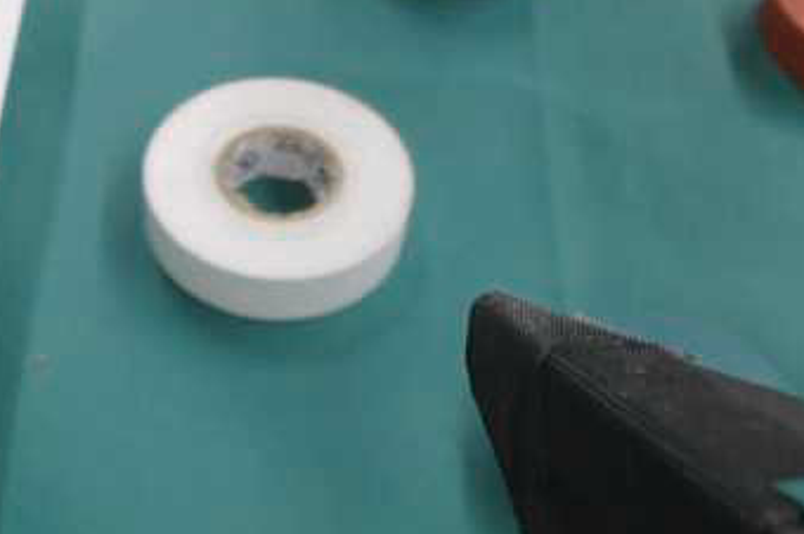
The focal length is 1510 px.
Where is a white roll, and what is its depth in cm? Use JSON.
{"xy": [275, 183], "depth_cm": 44.4}
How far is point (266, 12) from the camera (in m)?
0.49
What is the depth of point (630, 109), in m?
0.47
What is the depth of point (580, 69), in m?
0.48
